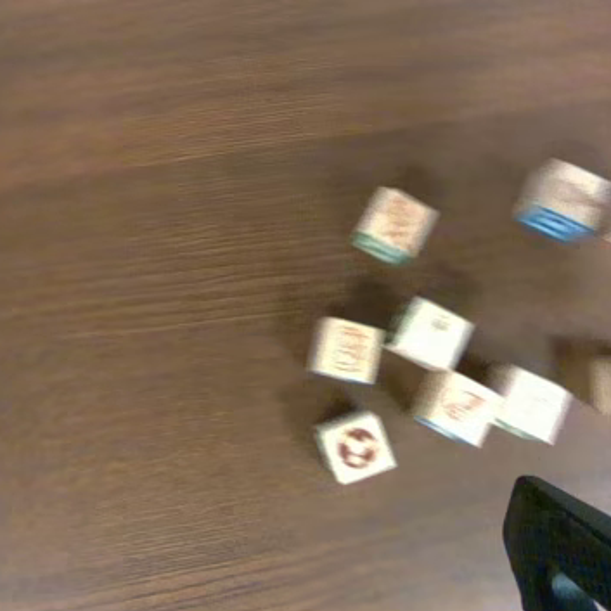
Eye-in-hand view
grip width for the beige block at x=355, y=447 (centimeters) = 3.5
